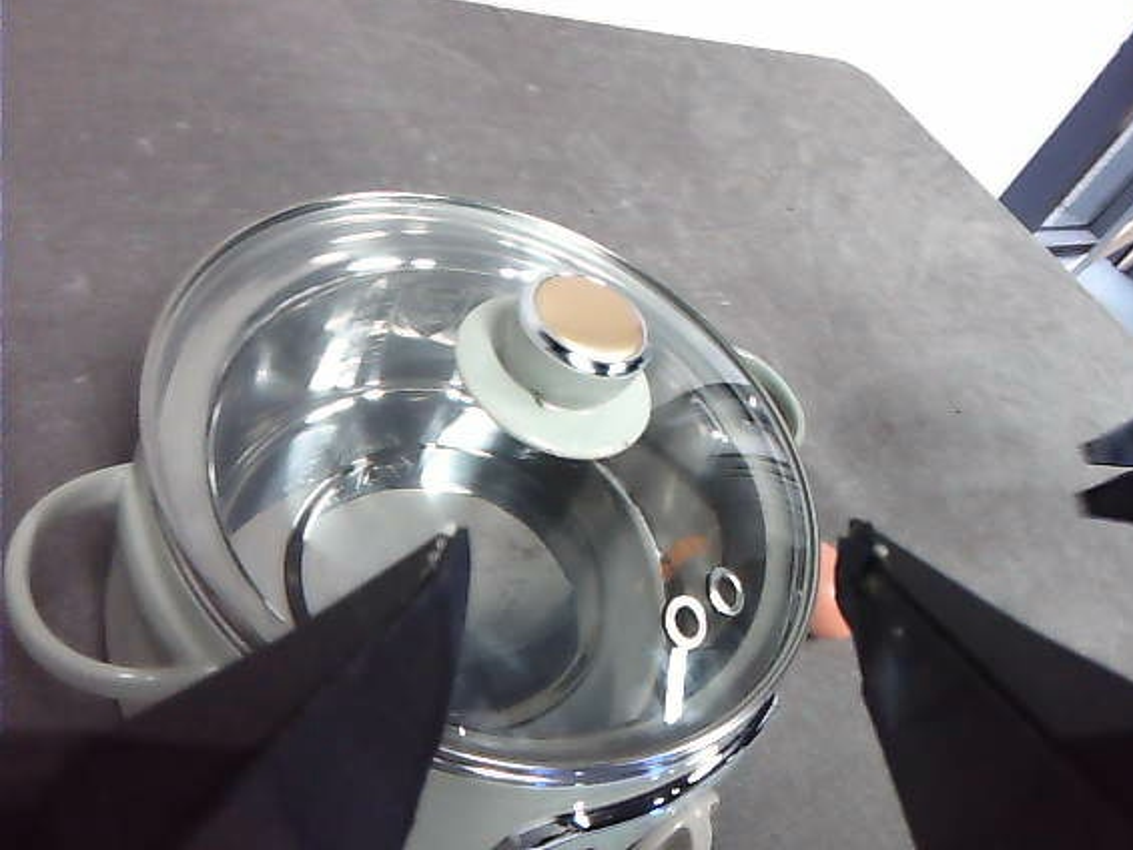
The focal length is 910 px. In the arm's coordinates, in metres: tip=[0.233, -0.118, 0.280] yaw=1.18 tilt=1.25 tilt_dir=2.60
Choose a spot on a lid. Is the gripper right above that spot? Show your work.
Lid: pixel (386, 373)
Going straight down, the gripper lands: below the picture
Gap right in the picture: about -0.046 m
Gap up in the picture: about 0.214 m
Picture right, in the arm's axes = (cos(yaw), sin(yaw)) = (cos(1.18), sin(1.18)) = (0.381, 0.925)
Picture up, in the arm's axes = (-sin(yaw), cos(yaw)) = (-0.925, 0.381)
Move = gap right * picture right + gap up * picture up = -0.046 * (0.381, 0.925) + 0.214 * (-0.925, 0.381) = (-0.215, 0.039) m
Target = tip + move = (0.233, -0.118) + (-0.215, 0.039) = (0.018, -0.079) m
Distance to move = sqrt((-0.215)^2 + 0.039^2) = 0.219 m
Lined up (within 0.02 m)? 0.219 >= 0.02, so no
